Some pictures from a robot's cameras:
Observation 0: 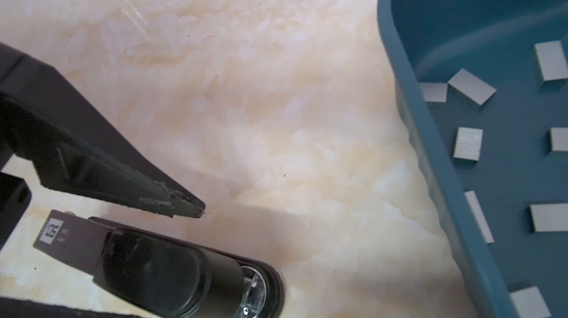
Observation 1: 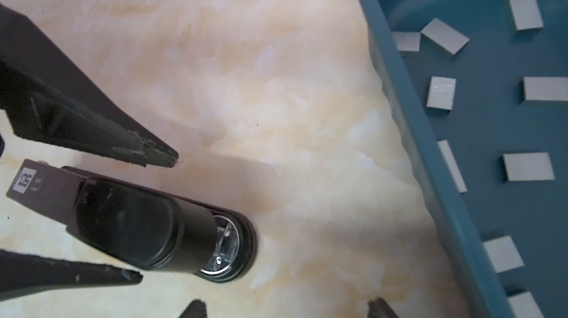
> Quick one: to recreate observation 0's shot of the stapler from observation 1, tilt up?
yes
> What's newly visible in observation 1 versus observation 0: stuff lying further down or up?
down
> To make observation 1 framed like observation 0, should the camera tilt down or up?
up
